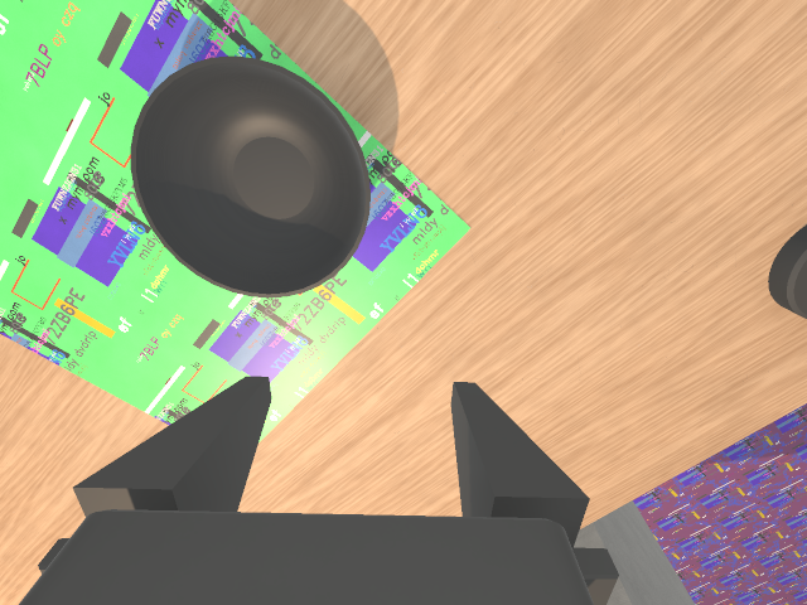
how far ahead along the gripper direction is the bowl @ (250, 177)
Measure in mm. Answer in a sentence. Only counting the approach direction, the bowl @ (250, 177) is forward of the fingertip plane by 195 mm.
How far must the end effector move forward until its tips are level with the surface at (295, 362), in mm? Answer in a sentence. Looking down the gripper's axis, the fingertips are behind the surface at (295, 362) by 201 mm.
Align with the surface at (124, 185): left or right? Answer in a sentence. In this image, the surface at (124, 185) sits on the gripper's left.
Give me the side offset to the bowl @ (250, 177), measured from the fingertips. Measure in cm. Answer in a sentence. Lining my fingers up with the bowl @ (250, 177) takes a sideways move of 9.6 cm left.
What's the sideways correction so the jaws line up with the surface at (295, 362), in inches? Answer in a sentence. The TCP must translate sideways to align with the surface at (295, 362), by 3.3 in left.
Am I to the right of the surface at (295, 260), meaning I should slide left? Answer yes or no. Yes
